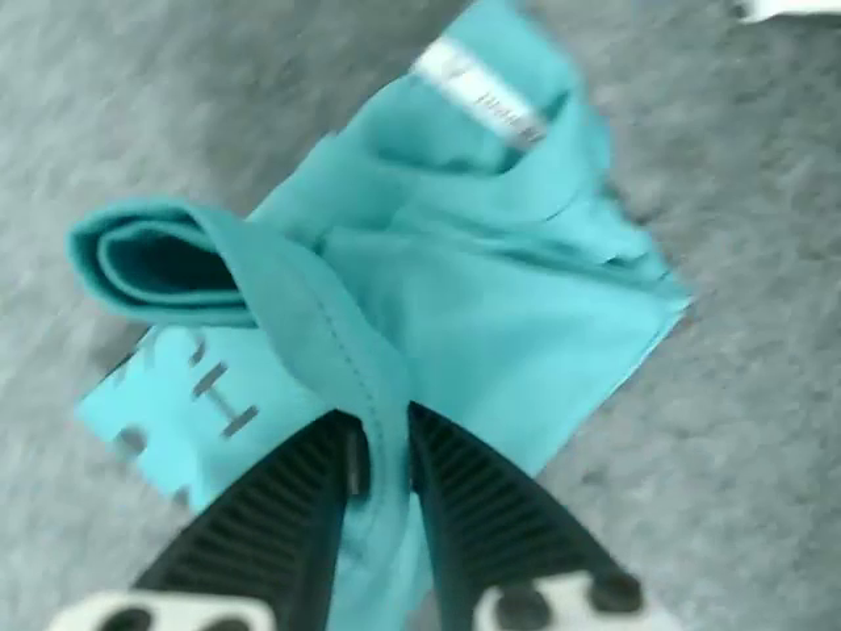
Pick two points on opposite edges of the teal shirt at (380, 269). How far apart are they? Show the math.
Real size ≈ 15.7 cm
Edge pixels: (176, 494), (568, 63)
Apparent size = √((568 − 176)² + (494 − 63)²) = 583 px
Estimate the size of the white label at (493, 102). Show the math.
Real size ≈ 3.9 cm
Edge pixels: (426, 50), (540, 139)
Apparent size = √((540 − 426)² + (139 − 50)²) = 145 px
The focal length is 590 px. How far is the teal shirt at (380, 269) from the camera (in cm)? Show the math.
Distance = focal length × real size / apparent size = 590 × 15.7 / 583 = 15.9 cm
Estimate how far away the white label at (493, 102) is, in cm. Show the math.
Distance = focal length × real size / apparent size = 590 × 3.9 / 145 = 15.9 cm
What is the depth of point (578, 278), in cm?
16.5
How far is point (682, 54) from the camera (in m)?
0.179
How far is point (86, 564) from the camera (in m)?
0.227
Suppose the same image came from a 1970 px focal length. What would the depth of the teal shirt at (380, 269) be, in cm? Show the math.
Distance = focal length × real size / apparent size = 1970 × 15.7 / 583 = 53.1 cm
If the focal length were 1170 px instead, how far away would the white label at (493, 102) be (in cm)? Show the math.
Distance = focal length × real size / apparent size = 1170 × 3.9 / 145 = 31.5 cm
